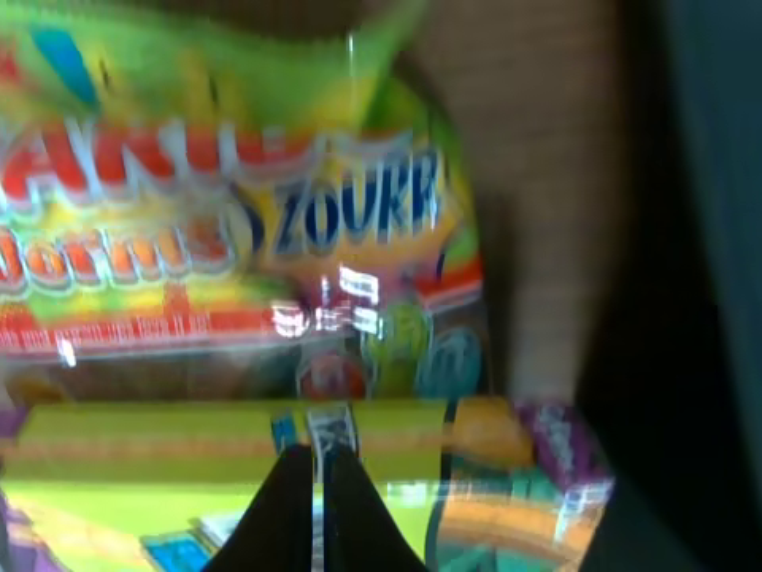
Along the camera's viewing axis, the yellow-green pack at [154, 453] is 11 cm out.
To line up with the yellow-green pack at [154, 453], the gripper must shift left.
